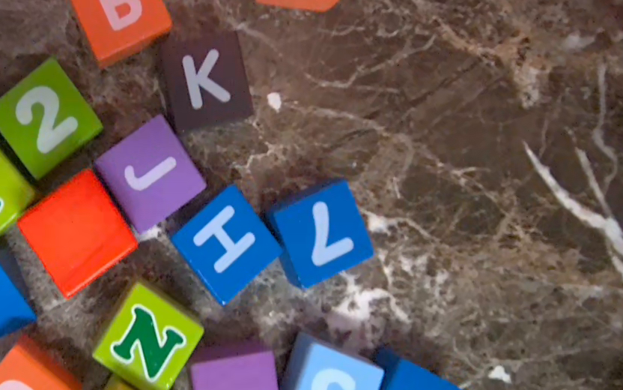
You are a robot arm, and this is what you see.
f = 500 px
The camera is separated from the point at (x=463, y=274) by 23 centimetres.
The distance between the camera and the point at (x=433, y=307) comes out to 23 centimetres.
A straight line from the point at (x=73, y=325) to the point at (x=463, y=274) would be 16 centimetres long.
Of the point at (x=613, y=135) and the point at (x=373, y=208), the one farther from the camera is the point at (x=613, y=135).
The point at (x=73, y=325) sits 17 centimetres from the camera.
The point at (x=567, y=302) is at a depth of 25 centimetres.
